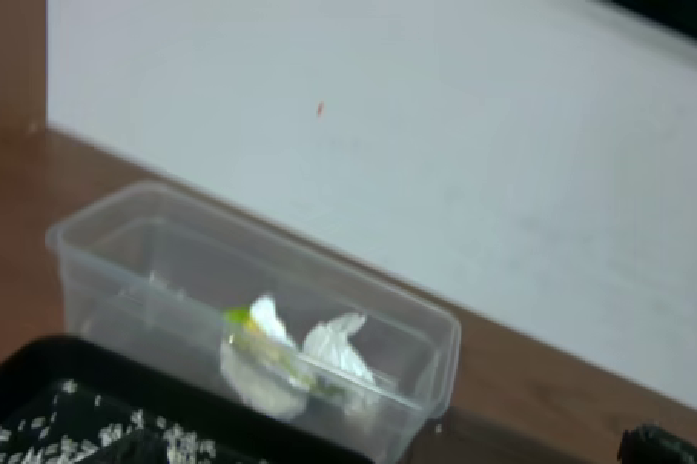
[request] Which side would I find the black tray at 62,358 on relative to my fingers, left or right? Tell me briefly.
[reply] With the gripper as reference, the black tray at 62,358 sits to the left.
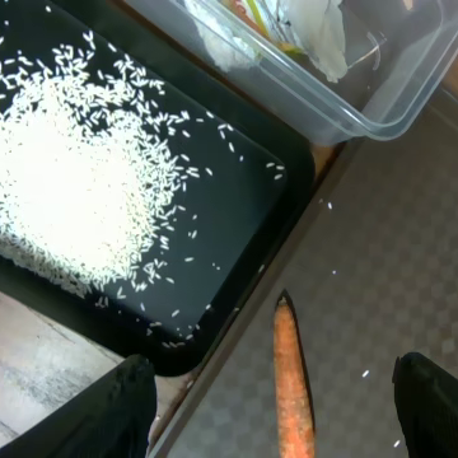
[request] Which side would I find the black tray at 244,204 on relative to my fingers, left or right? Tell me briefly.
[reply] With the gripper as reference, the black tray at 244,204 sits to the left.
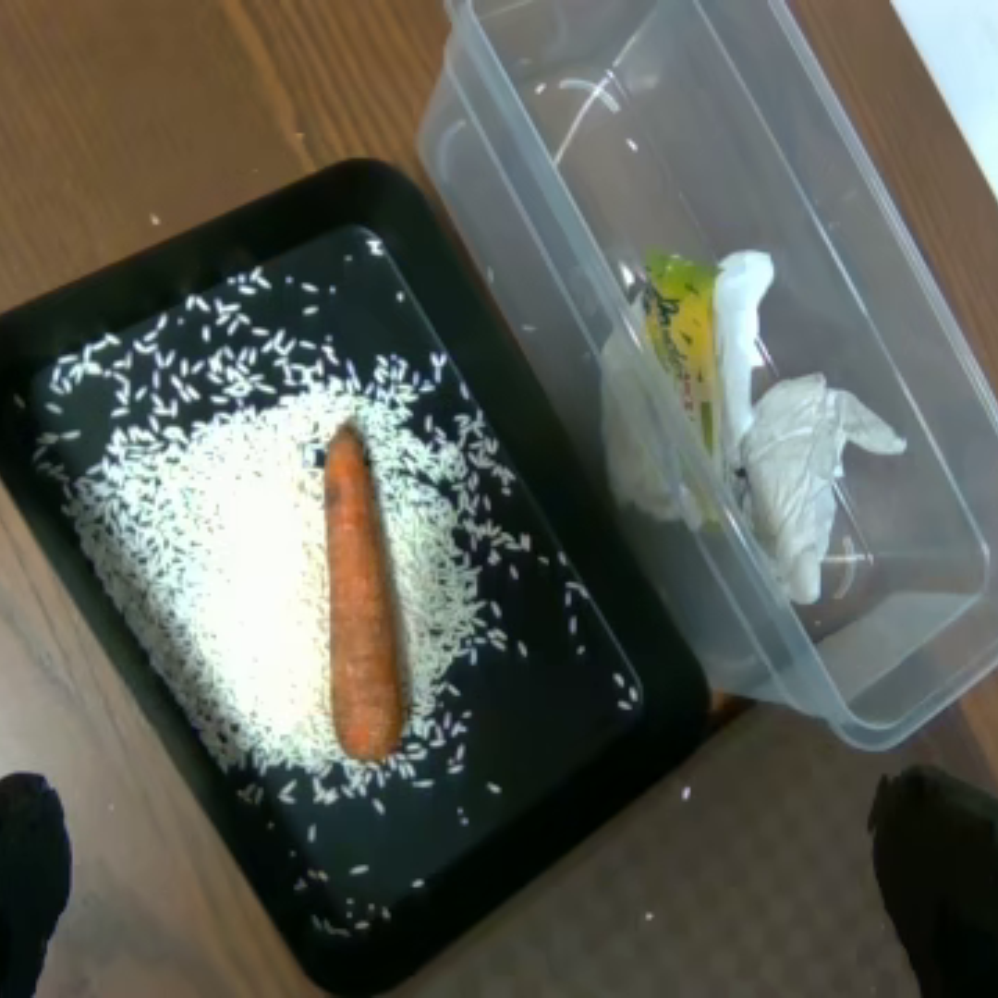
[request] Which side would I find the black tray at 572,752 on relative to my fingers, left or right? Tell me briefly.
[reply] With the gripper as reference, the black tray at 572,752 sits to the right.
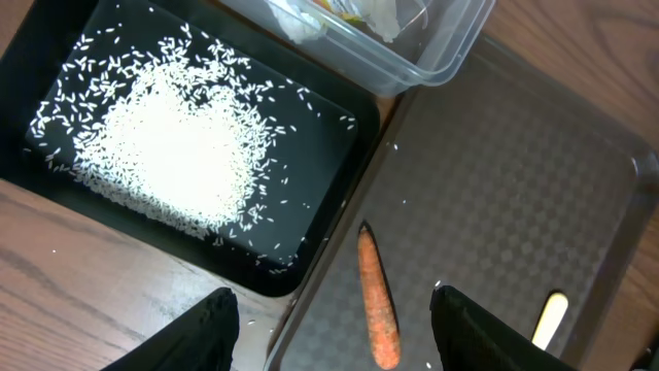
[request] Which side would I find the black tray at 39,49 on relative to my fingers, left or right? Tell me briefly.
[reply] With the gripper as reference, the black tray at 39,49 sits to the left.
